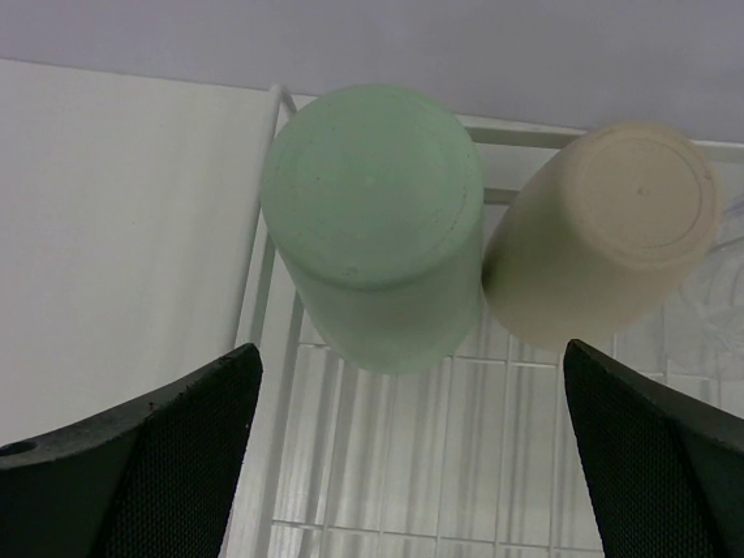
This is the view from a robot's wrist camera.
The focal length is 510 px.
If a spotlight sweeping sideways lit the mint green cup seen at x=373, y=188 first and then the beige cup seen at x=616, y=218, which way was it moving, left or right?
Right.

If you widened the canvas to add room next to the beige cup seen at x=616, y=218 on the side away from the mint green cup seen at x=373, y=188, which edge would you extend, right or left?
Right.

